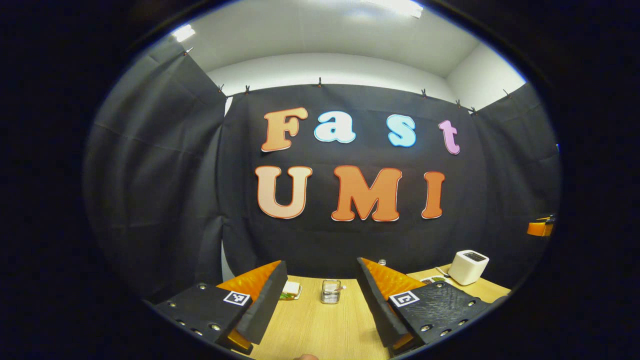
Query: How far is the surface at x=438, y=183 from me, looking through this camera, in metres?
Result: Approx. 0.742 m
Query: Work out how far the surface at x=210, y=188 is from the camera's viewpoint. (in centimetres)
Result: Approx. 75.6 cm
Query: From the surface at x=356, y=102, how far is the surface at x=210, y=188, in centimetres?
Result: Approx. 104.5 cm
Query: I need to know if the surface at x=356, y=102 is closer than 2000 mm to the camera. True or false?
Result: True
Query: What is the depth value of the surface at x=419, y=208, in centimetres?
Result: Approx. 74.4 cm
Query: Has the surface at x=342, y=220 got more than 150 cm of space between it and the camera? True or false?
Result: False
